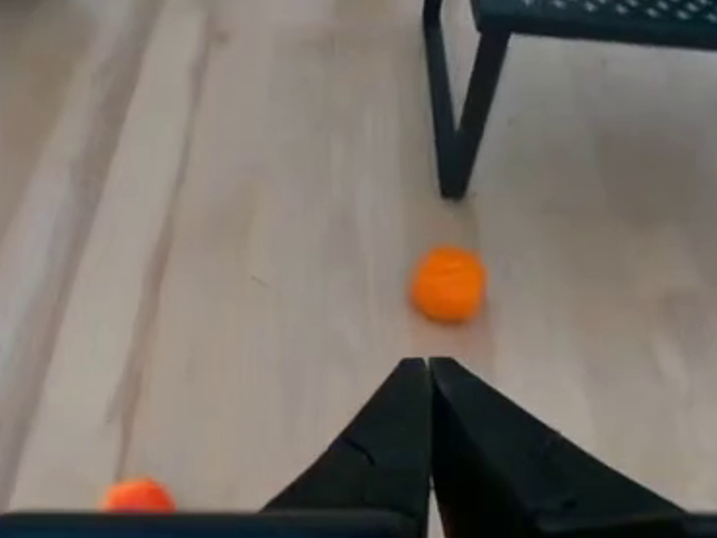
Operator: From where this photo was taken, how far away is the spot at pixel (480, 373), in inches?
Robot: 13.3in from the camera.
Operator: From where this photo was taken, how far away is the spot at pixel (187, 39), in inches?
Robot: The depth is 19.0in.
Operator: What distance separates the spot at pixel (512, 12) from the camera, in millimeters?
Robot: 300mm or so.
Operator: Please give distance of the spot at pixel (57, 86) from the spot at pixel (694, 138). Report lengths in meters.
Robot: Estimated: 0.466m.
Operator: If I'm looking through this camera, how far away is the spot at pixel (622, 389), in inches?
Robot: It's about 13.4in away.
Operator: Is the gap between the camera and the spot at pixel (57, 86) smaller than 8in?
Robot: no
